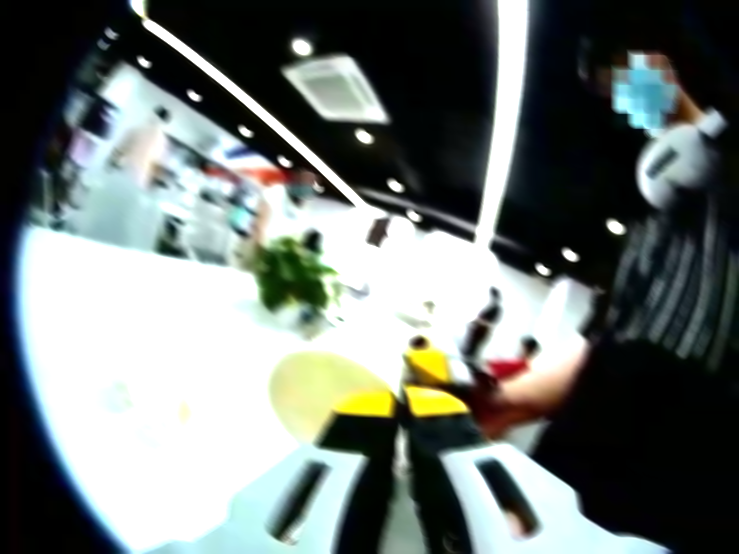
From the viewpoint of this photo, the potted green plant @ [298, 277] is 0.759 m away.
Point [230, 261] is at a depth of 2.305 m.
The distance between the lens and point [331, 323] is 0.855 m.
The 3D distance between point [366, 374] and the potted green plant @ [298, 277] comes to 0.729 m.
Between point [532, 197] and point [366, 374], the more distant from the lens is point [532, 197].
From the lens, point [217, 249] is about 2.144 m away.
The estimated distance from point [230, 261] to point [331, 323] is 2.206 m.
